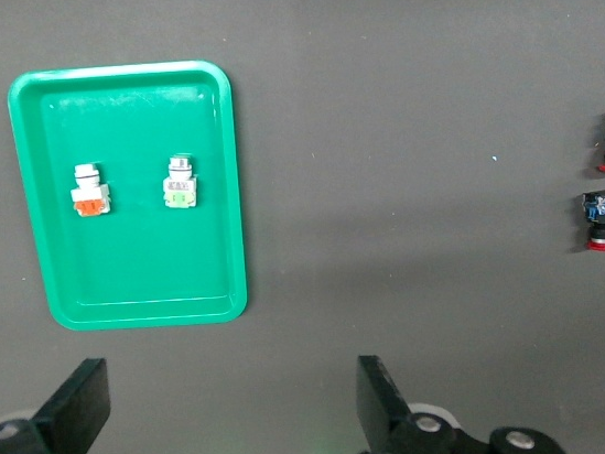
i wonder if the green tray is wider than 6 inches
[A] No
[B] Yes
[B]
What's the z-distance of the green tray from the camera?
[A] 13.8 inches
[B] 22.8 inches
[B]
